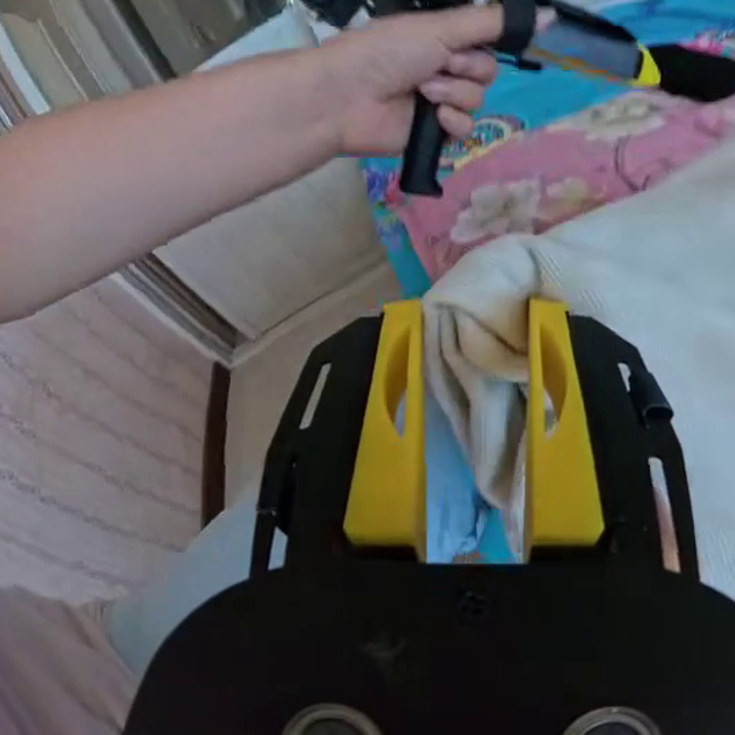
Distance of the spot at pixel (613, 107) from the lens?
about 0.41 m

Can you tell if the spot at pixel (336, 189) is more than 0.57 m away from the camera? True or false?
true

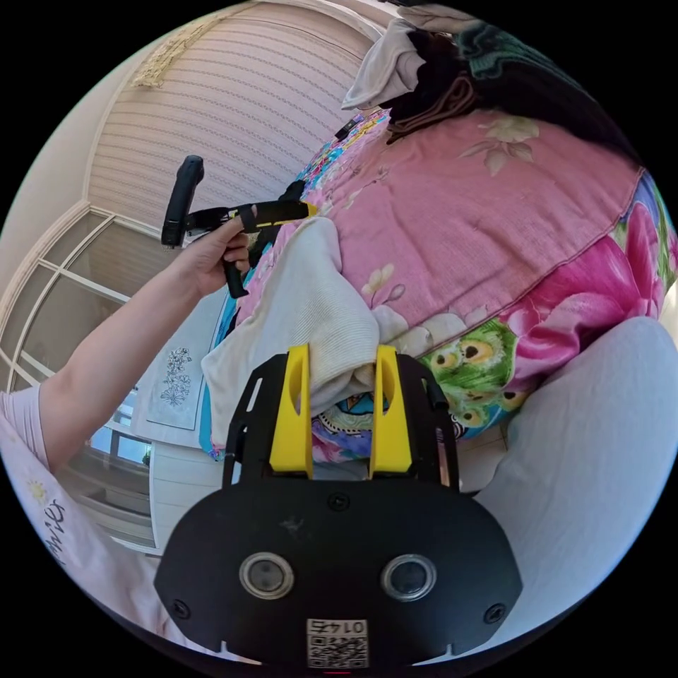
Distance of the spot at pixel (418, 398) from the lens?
about 0.08 m

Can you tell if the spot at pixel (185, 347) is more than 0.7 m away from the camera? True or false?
true

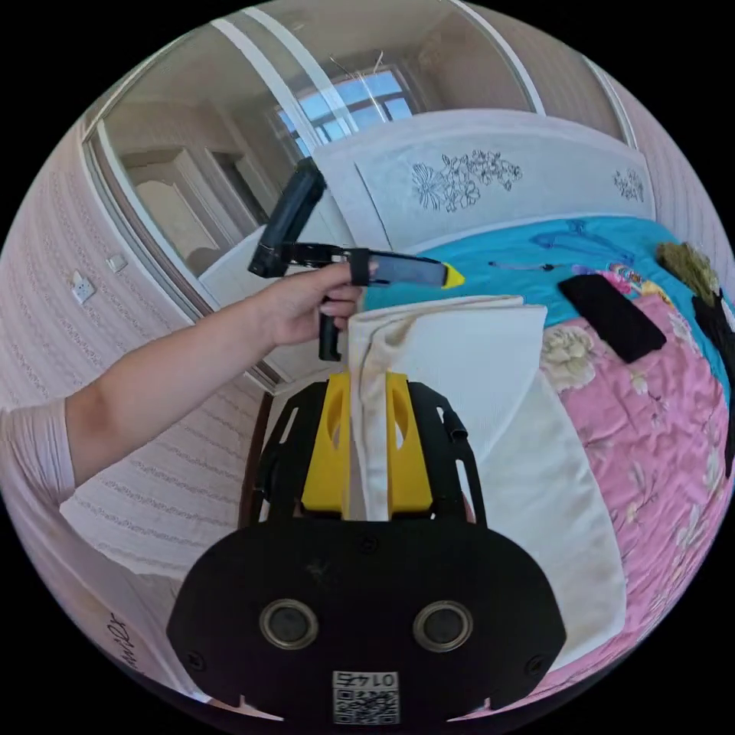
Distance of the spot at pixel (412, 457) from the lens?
about 0.07 m

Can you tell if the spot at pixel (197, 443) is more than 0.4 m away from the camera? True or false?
true

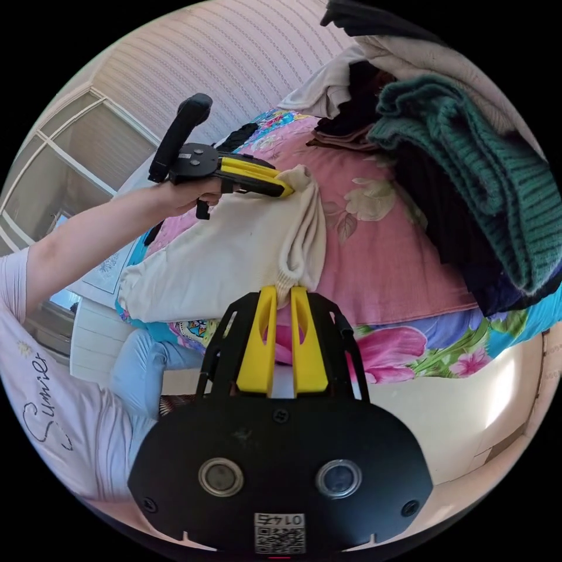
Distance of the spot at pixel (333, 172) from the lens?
about 0.25 m

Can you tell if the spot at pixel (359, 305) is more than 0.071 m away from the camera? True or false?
true

